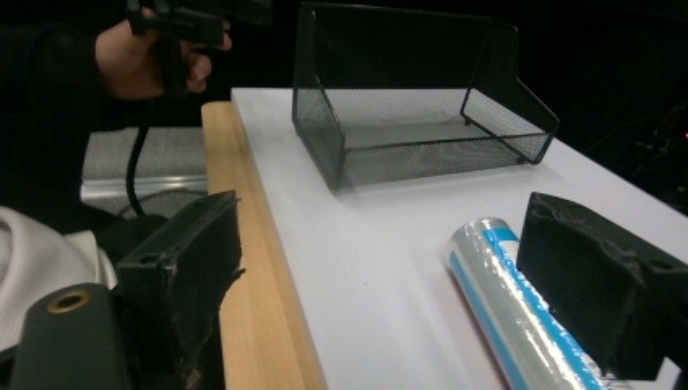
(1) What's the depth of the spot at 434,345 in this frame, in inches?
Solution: Maybe 10.0 in.
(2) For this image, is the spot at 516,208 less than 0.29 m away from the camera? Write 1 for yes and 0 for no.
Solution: 0
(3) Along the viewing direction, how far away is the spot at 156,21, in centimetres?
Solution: Looks like 29.8 cm.
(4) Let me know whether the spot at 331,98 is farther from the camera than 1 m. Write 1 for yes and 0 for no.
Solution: 0
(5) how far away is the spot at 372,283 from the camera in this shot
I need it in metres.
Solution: Roughly 0.294 m from the viewpoint.
